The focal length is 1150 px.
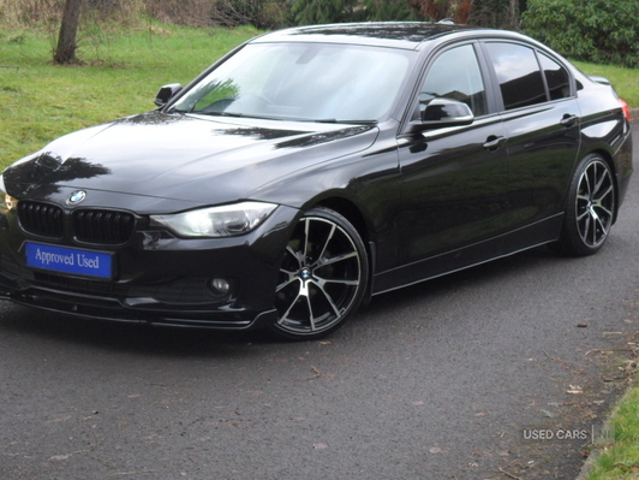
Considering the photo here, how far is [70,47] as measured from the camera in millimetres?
21484

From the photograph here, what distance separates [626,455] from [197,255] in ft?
7.42

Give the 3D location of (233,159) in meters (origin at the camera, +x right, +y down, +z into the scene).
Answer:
(-0.45, -0.42, 5.99)

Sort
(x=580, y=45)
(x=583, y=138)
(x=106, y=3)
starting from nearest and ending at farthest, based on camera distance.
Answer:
(x=583, y=138)
(x=106, y=3)
(x=580, y=45)

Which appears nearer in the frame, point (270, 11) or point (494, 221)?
point (494, 221)

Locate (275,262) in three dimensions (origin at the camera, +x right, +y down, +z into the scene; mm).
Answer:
(-221, 115, 5814)

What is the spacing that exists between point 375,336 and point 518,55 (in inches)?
104

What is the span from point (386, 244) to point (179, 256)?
1.40 meters

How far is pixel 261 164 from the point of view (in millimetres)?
5935

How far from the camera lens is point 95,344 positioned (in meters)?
6.06

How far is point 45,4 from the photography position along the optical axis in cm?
1998

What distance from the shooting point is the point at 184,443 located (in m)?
4.74

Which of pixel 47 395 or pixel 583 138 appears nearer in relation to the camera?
pixel 47 395

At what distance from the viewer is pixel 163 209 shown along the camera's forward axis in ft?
18.4

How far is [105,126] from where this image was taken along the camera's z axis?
22.6 ft

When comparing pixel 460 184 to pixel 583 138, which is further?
pixel 583 138

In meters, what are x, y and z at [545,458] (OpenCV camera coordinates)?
(0.92, 0.89, 4.71)

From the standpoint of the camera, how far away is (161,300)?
5685mm

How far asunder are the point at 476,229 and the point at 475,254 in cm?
19

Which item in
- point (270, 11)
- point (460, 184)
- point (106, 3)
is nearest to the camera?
point (460, 184)

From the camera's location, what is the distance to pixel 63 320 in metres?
6.51

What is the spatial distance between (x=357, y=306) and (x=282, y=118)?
1.28m

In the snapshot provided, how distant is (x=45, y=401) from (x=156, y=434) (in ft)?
2.23
